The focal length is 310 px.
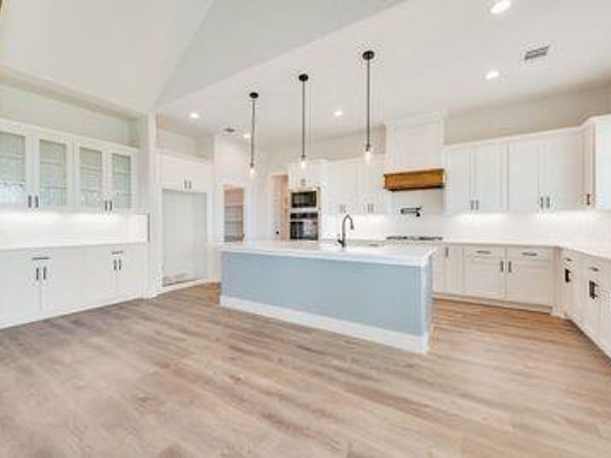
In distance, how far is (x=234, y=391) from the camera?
90.0 inches

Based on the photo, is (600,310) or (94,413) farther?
(600,310)

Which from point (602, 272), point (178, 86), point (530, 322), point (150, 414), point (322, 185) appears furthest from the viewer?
point (322, 185)

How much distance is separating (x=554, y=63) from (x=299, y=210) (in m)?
4.32

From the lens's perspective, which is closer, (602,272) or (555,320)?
(602,272)

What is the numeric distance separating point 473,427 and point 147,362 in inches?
99.4

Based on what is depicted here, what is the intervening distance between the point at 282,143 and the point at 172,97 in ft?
9.14

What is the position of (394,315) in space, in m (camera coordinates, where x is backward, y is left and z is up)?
(-3.11, -0.87, -0.85)

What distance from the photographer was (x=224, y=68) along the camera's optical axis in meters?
3.96

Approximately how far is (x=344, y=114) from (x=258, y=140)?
235 centimetres

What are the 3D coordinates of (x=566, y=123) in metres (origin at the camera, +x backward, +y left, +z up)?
(-4.59, -3.75, 1.52)

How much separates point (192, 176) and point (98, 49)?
244cm

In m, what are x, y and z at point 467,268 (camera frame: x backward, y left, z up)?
(-4.71, -2.41, -0.58)

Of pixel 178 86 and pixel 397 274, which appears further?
pixel 178 86

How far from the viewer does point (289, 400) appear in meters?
2.17

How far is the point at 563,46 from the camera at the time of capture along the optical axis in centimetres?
334

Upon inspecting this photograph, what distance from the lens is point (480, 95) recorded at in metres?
4.49

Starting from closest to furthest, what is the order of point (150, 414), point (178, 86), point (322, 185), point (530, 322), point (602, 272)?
1. point (150, 414)
2. point (602, 272)
3. point (530, 322)
4. point (178, 86)
5. point (322, 185)

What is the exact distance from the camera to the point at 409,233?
5.79m

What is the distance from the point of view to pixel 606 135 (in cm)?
387

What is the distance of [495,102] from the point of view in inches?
189

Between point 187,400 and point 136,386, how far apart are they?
1.59ft

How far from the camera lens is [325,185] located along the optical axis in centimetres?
625
